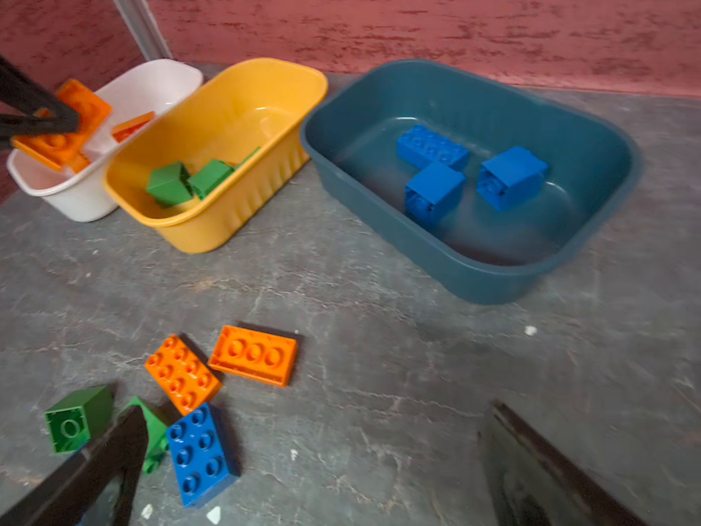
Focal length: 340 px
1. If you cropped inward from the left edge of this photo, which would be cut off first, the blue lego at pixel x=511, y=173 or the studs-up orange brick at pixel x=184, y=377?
the studs-up orange brick
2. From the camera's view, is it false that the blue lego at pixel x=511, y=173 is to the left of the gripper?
yes
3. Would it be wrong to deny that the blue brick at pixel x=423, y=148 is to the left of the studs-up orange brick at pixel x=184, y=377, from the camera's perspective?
no
